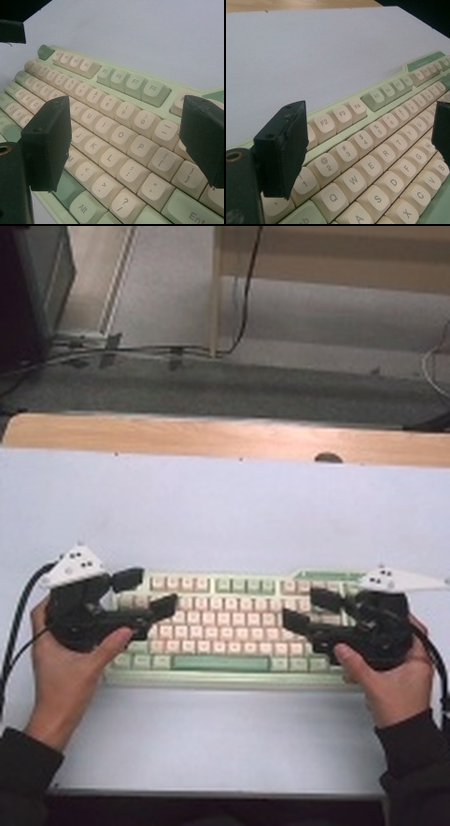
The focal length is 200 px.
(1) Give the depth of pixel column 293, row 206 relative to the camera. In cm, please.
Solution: 11.5
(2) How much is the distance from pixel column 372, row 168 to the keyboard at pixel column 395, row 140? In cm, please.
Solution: 3.8
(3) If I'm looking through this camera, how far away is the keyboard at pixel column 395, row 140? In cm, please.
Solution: 16.8
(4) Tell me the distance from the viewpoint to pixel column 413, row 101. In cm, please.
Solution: 21.0
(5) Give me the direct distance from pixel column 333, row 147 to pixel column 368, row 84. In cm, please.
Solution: 14.7
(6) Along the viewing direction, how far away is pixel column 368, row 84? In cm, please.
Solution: 27.0
